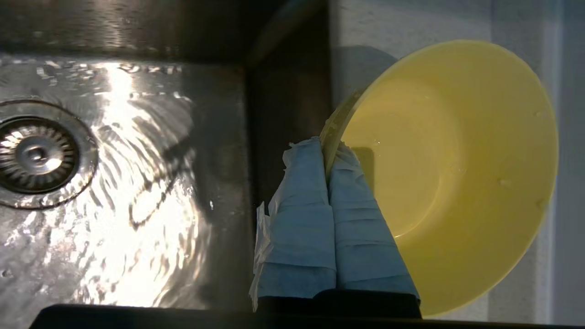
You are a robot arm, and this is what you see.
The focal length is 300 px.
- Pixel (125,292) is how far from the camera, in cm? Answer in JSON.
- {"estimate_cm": 39.5}
